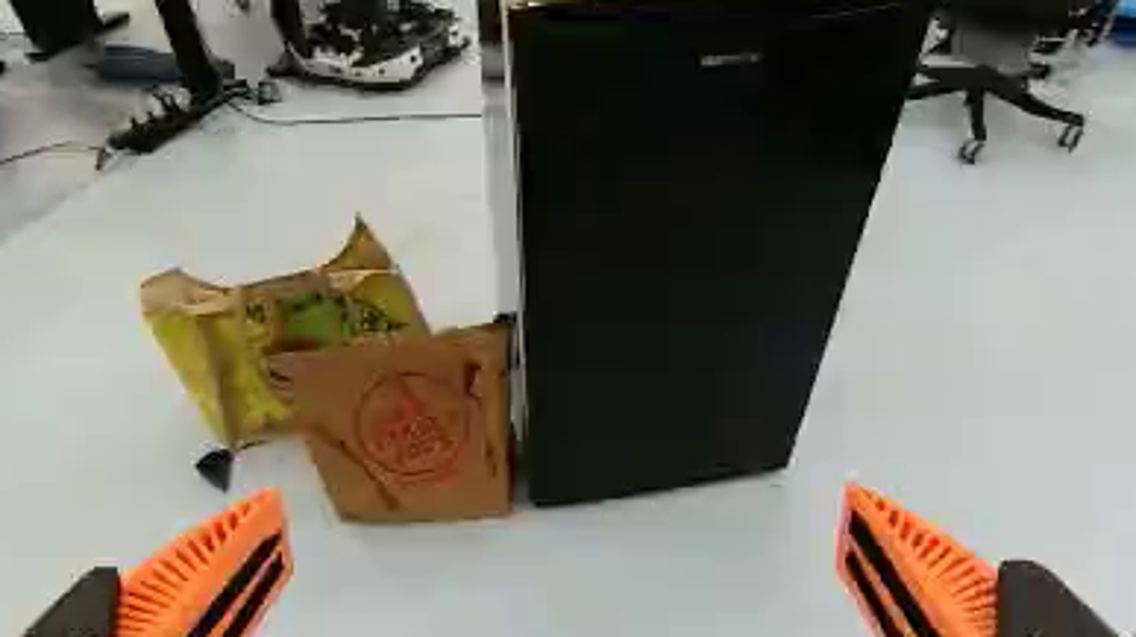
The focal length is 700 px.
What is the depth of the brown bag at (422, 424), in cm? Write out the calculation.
True span: about 32.1 cm
Opposite edges: (294, 430), (506, 421)
Apparent span = sqrt((506 - 294)^2 + (430 - 421)^2) = 212 px
Depth = focal length * true span / apparent span = 700 * 32.1 / 212 = 106.0 cm
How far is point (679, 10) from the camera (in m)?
0.70
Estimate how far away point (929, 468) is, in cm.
123.1
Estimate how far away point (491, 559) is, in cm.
110.1
